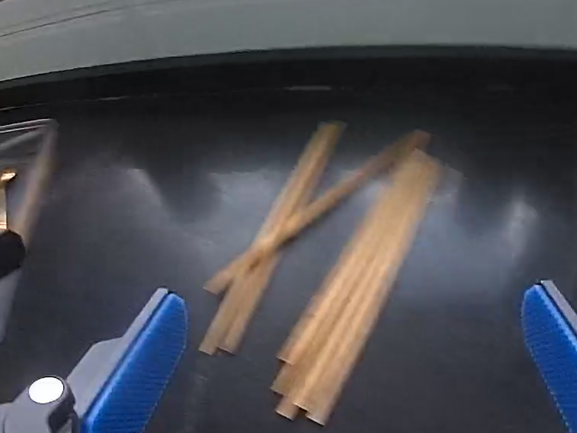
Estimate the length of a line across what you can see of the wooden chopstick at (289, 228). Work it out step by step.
Real size ≈ 24.2 cm
Opposite edges: (206, 289), (424, 132)
Size in the image = √((424 - 206)² + (289 - 132)²) = 269 px
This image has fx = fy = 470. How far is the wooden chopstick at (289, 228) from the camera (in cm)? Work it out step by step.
Distance from the camera = focal length · real size / size in the image = 470 · 24.2 / 269 = 42.3 cm
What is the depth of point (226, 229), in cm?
39.5
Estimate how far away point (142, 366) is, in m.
0.087
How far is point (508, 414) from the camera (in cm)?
28.2
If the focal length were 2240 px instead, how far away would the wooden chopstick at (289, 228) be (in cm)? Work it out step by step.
Distance from the camera = focal length · real size / size in the image = 2240 · 24.2 / 269 = 201.5 cm
